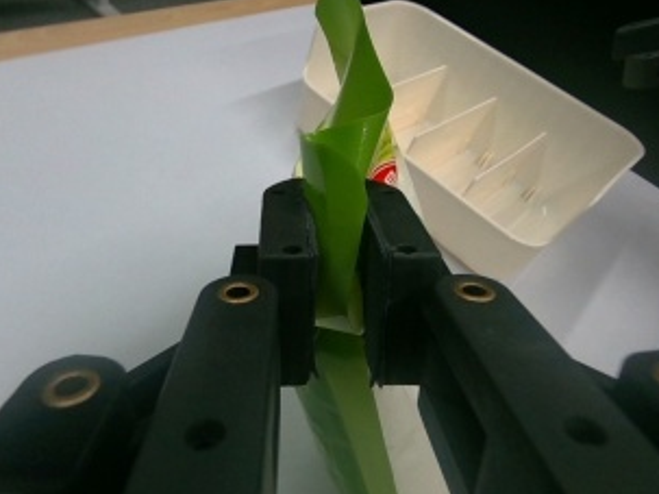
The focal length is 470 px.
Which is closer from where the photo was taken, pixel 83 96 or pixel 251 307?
pixel 251 307

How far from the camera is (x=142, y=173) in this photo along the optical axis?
1.063ft

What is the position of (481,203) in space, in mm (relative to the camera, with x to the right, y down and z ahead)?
(125, -36, 397)

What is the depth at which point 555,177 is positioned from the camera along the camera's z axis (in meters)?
0.404

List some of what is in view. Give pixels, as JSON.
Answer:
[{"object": "green film", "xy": [344, 79]}]

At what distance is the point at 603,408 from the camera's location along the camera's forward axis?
0.181ft

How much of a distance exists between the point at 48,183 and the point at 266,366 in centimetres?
29.6

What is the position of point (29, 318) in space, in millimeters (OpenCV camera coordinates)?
(-155, 37, 234)

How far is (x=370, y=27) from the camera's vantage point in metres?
0.413

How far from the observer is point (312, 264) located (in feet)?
0.275

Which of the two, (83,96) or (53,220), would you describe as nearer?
(53,220)

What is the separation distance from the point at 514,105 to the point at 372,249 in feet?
1.197

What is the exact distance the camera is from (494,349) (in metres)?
0.064

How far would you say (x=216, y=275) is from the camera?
0.286m

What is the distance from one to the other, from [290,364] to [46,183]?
0.277 m

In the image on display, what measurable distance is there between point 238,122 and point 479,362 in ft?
1.198

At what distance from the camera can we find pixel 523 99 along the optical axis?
39.7 cm

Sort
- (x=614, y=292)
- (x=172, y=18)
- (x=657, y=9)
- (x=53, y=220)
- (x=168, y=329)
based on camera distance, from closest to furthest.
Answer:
(x=168, y=329)
(x=53, y=220)
(x=614, y=292)
(x=172, y=18)
(x=657, y=9)
